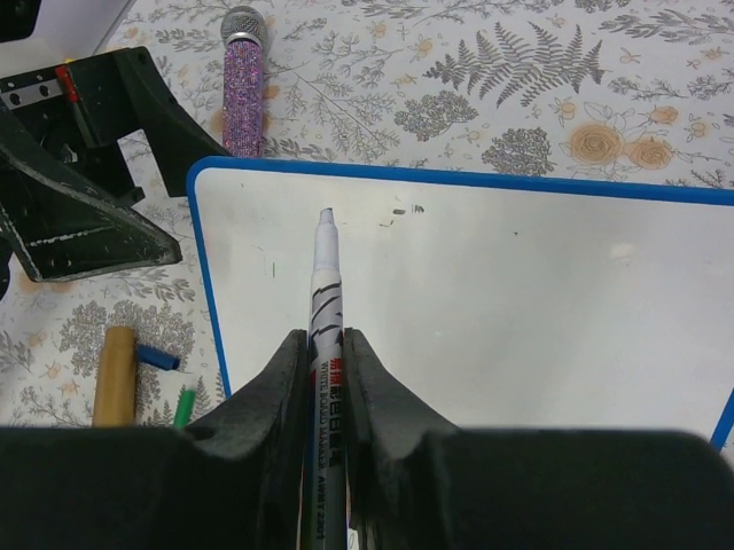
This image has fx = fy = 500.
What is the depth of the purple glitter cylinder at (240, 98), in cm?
48.7
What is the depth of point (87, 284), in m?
0.51
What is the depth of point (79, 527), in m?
0.03
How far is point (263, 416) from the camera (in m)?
0.08
